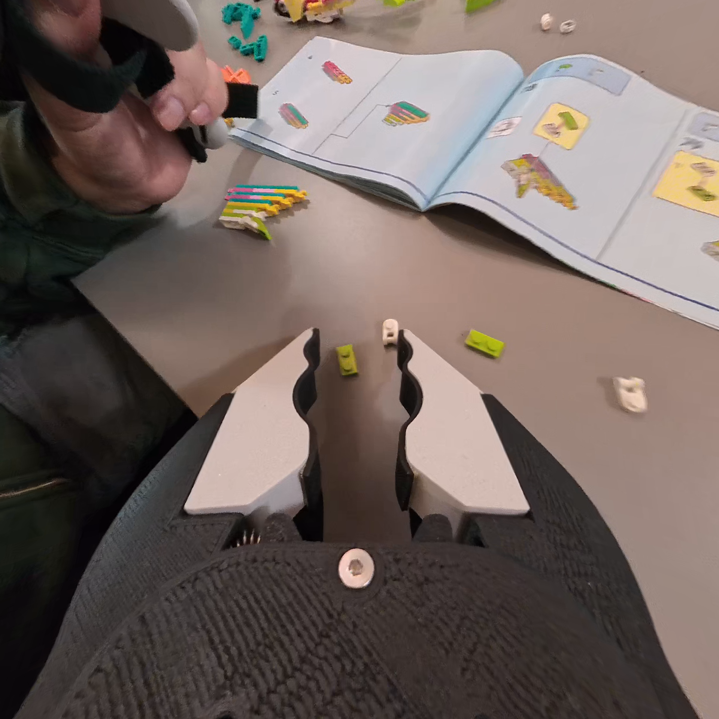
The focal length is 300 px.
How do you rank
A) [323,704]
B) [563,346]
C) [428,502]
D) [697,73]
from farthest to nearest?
1. [697,73]
2. [563,346]
3. [428,502]
4. [323,704]

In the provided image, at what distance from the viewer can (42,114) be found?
0.13 metres

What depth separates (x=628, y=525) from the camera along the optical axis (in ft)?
0.37

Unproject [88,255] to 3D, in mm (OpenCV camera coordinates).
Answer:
(-193, -74, 215)

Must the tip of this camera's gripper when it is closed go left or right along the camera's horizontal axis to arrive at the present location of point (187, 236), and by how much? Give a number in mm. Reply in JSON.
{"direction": "left", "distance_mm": 124}

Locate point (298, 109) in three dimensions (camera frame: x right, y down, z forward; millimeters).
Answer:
(-48, -197, 239)

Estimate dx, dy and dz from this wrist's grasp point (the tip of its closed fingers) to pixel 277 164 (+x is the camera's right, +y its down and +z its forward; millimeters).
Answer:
(-61, -132, 72)

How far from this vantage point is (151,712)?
37 millimetres

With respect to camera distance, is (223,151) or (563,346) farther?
(223,151)

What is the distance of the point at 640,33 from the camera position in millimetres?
199

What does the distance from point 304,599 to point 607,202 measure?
21.2 cm

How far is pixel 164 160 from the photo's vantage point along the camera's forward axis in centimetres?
17.8

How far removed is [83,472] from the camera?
1.109 ft

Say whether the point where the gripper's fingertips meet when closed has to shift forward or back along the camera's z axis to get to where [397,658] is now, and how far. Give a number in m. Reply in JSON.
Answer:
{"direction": "back", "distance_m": 0.112}

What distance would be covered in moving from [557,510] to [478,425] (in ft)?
0.08

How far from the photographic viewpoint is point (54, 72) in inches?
3.98

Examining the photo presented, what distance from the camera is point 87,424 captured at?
33.2 cm

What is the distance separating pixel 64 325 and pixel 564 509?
438 millimetres

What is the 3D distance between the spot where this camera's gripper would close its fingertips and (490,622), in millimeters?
122

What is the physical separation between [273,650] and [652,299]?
0.19 metres

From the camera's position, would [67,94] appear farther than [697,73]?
No

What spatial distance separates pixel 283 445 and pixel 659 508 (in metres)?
0.14

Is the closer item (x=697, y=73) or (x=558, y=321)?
(x=558, y=321)

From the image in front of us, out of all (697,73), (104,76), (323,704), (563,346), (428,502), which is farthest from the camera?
(697,73)

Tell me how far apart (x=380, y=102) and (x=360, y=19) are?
0.422 feet

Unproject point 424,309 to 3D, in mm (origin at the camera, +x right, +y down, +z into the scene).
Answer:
(35, -27, 162)

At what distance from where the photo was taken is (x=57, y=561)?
0.24m
